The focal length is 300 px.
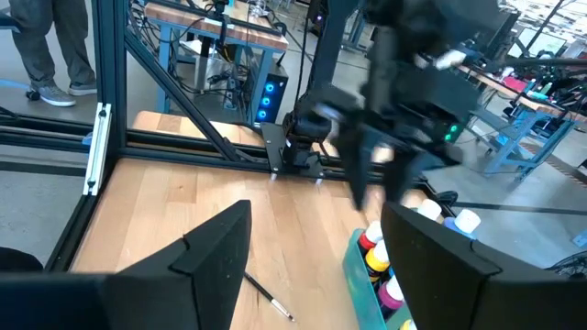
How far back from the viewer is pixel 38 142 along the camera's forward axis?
51.0cm

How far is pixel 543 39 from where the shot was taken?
10.995 ft

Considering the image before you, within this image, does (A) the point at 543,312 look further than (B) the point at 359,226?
No

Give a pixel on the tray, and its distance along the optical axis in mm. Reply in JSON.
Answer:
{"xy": [363, 289], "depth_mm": 420}

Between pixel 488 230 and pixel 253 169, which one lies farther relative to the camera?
pixel 488 230

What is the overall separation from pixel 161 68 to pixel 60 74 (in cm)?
233.9

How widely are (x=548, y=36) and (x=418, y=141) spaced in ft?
14.20

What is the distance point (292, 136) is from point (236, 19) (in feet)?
4.54

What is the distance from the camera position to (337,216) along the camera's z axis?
0.60 meters

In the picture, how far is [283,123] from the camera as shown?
65.8 centimetres

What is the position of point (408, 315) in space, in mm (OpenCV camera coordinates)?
(181, 237, 458)

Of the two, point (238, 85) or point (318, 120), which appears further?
point (238, 85)

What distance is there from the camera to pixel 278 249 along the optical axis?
49.0cm

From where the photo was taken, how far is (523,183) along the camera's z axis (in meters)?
3.23

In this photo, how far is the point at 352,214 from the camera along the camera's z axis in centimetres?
61.9

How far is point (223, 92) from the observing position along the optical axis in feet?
7.88

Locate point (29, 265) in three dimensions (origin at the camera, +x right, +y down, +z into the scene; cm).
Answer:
(-32.0, 12.6, 36.1)

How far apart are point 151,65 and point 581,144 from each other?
5.99 meters
